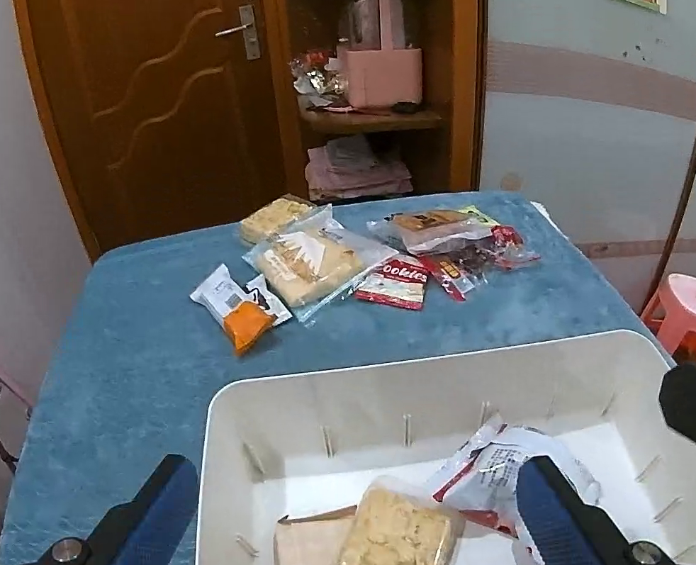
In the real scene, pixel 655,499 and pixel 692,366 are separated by 9.8 in, point to point.
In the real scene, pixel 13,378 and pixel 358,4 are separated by 52.1 in, point to point.
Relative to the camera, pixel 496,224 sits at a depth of 21.5 in.
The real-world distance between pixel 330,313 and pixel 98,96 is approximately 53.0 in.
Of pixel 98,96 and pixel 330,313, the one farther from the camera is pixel 98,96.
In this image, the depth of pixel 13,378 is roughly 38.1 in.
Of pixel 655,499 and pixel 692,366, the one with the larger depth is pixel 655,499.
